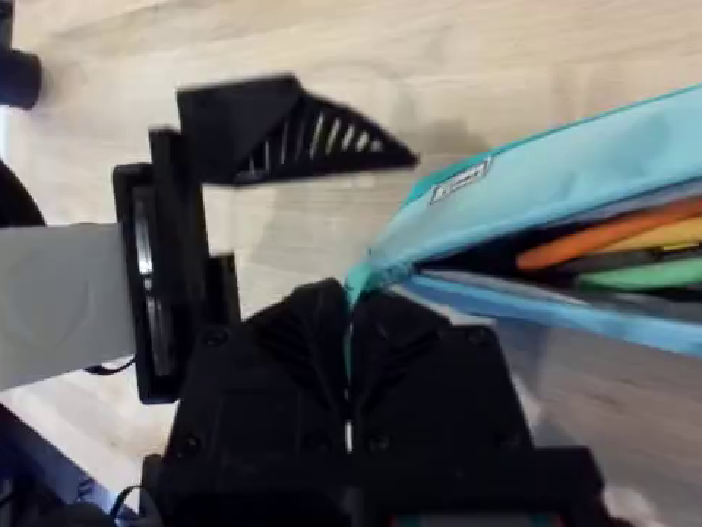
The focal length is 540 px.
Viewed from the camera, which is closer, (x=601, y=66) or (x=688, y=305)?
(x=688, y=305)

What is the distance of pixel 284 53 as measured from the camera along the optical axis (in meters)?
0.406

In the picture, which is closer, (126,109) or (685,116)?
(685,116)

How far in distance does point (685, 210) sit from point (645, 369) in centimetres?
8.4

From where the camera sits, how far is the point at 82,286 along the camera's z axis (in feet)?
0.664

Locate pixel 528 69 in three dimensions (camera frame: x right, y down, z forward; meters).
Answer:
(0.096, -0.105, 0.290)

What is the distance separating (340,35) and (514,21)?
0.127 metres

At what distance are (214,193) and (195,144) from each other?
0.782 ft

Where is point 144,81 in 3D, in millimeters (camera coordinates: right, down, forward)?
(-207, -182, 529)

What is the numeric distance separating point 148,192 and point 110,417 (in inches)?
16.84

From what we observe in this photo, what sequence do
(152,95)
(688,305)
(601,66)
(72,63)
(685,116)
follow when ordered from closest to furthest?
(685,116) → (688,305) → (601,66) → (152,95) → (72,63)

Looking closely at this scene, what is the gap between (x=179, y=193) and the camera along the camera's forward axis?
0.217m

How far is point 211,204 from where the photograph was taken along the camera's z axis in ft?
1.505

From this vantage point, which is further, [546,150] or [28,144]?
[28,144]

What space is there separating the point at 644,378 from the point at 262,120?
0.212 m

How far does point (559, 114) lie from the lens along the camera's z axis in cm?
27.9

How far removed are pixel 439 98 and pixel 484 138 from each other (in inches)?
1.61

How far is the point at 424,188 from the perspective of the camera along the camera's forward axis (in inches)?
11.22

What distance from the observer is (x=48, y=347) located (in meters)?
0.191

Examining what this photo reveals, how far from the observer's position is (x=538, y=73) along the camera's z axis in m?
0.286

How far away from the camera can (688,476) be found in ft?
0.801

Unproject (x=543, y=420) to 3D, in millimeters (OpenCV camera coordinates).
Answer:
(101, 83, 284)

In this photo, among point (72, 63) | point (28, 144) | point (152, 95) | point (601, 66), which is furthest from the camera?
point (28, 144)
